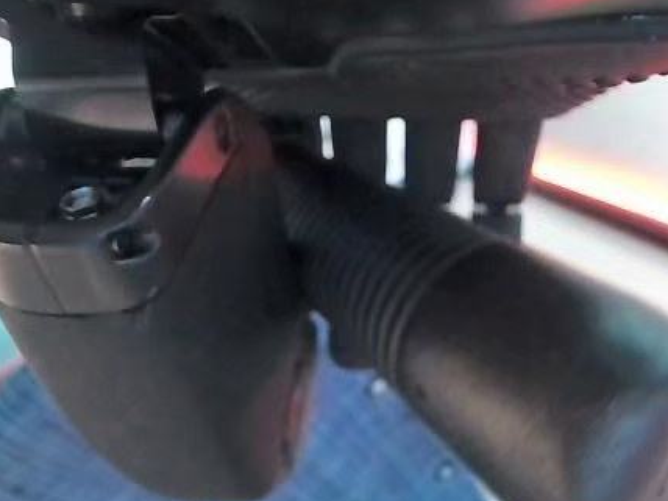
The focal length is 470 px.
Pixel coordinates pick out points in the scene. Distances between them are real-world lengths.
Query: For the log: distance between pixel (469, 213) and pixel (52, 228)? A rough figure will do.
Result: Approx. 0.09 meters.
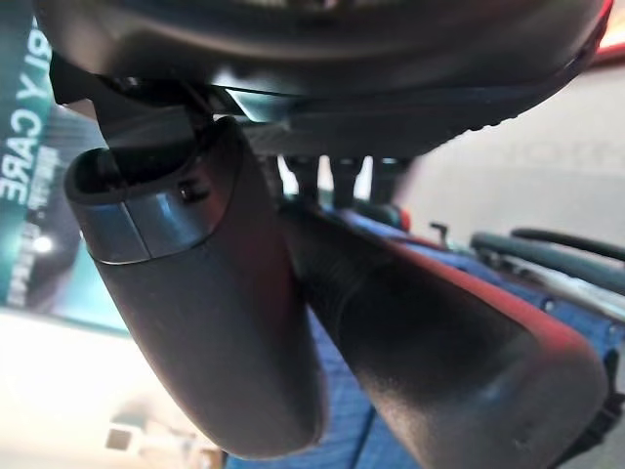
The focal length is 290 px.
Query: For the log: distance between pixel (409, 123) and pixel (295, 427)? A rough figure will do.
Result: Approx. 0.08 meters.
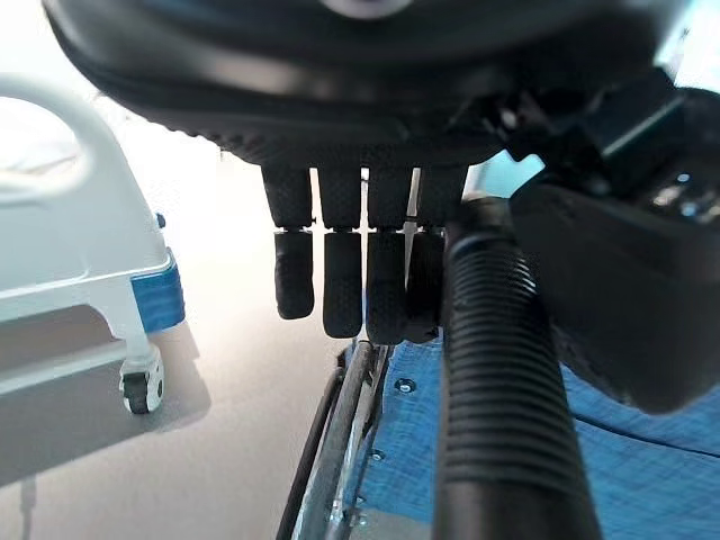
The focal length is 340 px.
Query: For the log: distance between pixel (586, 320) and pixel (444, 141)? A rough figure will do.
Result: Approx. 0.04 meters.
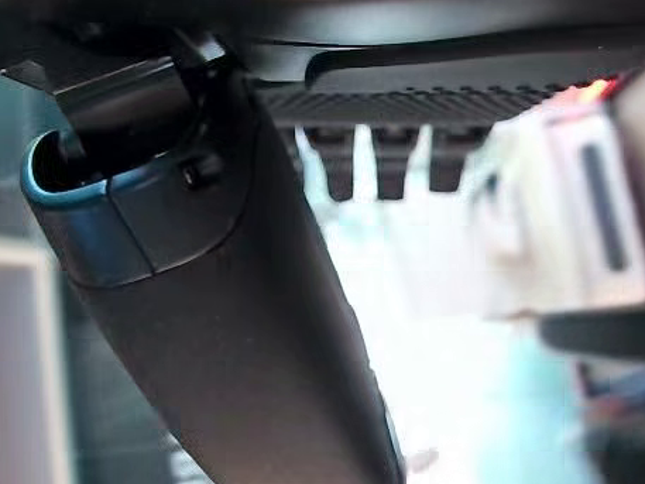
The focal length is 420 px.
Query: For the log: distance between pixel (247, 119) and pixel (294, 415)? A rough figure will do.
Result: Approx. 0.05 meters.
